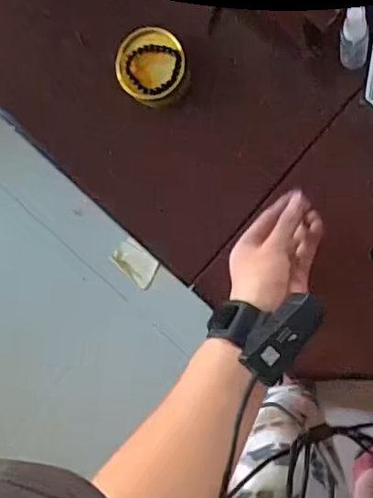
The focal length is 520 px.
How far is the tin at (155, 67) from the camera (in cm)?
61.4
